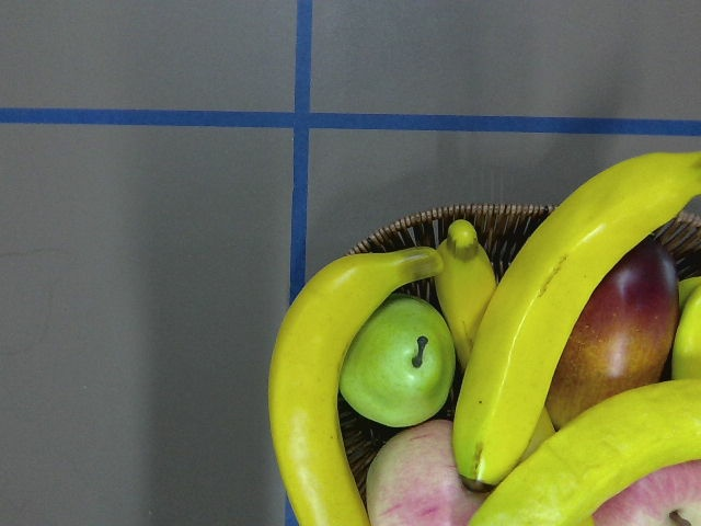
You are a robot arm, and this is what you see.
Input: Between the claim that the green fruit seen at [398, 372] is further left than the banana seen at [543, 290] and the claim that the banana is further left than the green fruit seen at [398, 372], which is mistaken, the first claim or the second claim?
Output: The second claim.
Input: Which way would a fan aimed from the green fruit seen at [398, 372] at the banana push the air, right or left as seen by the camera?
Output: Right.
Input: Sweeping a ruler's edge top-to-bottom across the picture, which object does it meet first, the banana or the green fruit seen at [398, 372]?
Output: The banana.
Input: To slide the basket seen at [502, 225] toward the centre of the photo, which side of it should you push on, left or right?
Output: Right.
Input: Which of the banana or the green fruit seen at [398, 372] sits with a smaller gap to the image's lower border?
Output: The green fruit.
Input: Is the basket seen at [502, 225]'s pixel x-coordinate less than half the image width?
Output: No.
